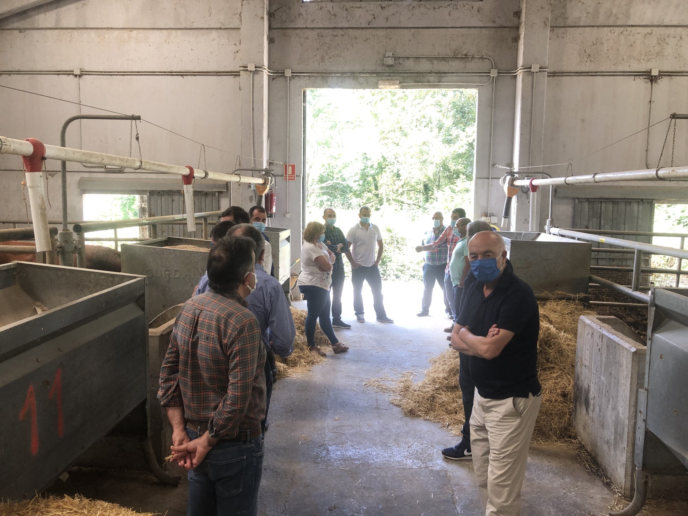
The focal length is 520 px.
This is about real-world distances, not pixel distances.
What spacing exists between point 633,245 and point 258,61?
6893mm

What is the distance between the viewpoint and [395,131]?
55.6ft

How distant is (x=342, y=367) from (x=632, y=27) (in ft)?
25.8

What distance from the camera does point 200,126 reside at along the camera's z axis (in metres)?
9.63

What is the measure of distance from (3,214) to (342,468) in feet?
30.4

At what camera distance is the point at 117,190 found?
32.0ft

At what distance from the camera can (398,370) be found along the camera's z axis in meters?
5.63

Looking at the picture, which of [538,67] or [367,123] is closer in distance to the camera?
[538,67]

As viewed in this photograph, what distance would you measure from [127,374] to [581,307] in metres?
4.17

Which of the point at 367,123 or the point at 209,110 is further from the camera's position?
the point at 367,123

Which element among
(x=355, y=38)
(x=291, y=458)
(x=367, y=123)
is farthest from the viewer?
(x=367, y=123)

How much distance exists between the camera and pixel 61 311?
2.18 meters

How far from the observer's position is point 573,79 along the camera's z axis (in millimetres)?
9062

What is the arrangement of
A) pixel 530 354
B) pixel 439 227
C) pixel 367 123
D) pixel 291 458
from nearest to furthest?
1. pixel 530 354
2. pixel 291 458
3. pixel 439 227
4. pixel 367 123

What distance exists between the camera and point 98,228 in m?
4.14

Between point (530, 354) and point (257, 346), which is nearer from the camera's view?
point (257, 346)

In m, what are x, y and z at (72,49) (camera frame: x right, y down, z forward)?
(-4.97, -3.81, 9.57)

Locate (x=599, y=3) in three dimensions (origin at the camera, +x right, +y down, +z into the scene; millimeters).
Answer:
(4368, -4341, 8914)

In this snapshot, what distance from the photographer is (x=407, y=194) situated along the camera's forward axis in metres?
17.2

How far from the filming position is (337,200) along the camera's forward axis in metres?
17.9

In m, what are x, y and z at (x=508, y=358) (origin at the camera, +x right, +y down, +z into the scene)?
(0.80, 0.49, 2.55)

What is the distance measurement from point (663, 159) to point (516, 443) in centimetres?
844

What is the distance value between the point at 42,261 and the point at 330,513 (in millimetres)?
2309
